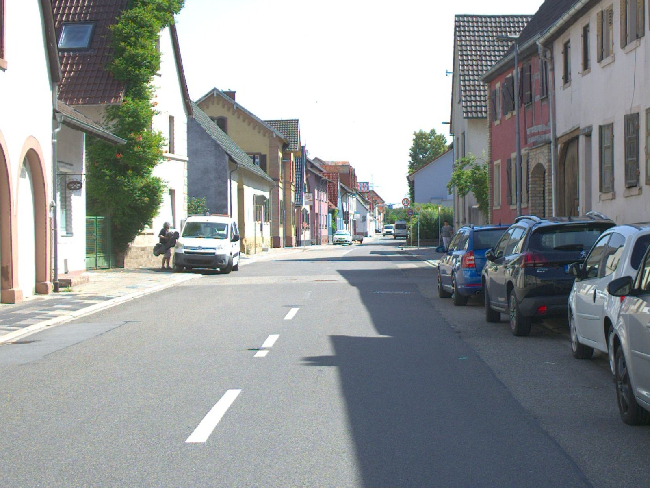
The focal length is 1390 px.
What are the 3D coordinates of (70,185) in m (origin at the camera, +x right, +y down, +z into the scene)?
(-6.63, -1.52, 36.37)

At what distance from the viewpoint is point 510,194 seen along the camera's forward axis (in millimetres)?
46268

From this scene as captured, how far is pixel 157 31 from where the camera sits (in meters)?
45.3

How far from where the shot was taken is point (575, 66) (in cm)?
3365

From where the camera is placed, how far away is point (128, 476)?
8349 millimetres

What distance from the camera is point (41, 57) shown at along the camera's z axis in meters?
27.5

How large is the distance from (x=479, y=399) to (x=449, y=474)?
146 inches

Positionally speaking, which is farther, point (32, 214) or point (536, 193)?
point (536, 193)

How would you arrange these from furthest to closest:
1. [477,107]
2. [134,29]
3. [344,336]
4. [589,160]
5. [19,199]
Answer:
1. [477,107]
2. [134,29]
3. [589,160]
4. [19,199]
5. [344,336]

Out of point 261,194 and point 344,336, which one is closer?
point 344,336

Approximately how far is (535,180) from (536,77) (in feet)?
10.0

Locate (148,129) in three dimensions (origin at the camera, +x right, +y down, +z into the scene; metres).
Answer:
(-5.61, -3.60, 44.19)

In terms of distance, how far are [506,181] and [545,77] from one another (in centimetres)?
891

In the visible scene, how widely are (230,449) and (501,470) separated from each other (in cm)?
182

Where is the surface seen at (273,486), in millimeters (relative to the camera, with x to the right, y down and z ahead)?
(-295, 1374, 7974)

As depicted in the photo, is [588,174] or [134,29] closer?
[588,174]

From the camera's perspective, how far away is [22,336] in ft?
63.9

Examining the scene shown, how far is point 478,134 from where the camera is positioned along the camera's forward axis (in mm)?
58643

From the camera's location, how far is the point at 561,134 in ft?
118

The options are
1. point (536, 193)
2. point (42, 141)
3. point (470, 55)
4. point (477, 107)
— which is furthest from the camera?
point (470, 55)

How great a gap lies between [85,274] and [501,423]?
25.8 metres

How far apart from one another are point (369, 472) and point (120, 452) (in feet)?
5.75

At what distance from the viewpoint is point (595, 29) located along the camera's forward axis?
31.3 metres
